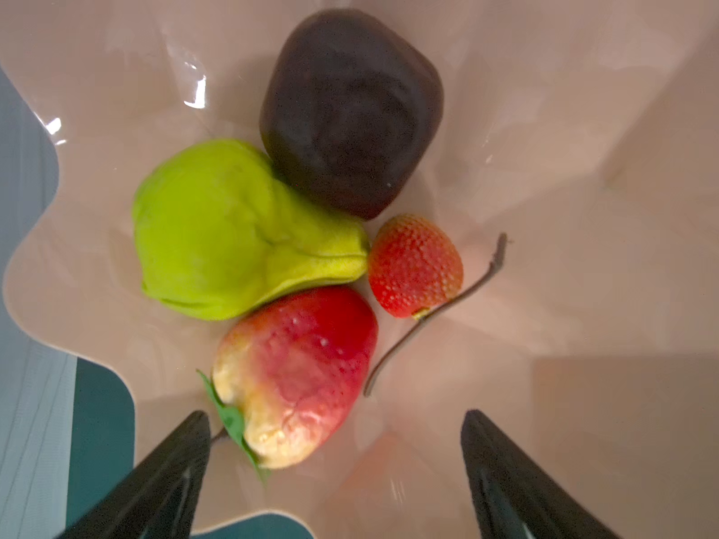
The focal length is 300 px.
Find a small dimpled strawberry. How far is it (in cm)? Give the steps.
Pixel: (415, 262)
Edges: (386, 223), (435, 306)
Size in the image = √((435 - 386)² + (306 - 223)²) = 96 px
True size ≈ 3.5 cm
Distance from the camera = focal length × true size / size in the image = 300 × 3.5 / 96 = 10.9 cm
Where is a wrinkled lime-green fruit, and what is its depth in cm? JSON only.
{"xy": [236, 242], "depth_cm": 9.6}
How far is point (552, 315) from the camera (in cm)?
12.0
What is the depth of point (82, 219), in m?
0.130
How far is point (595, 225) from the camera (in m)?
0.108
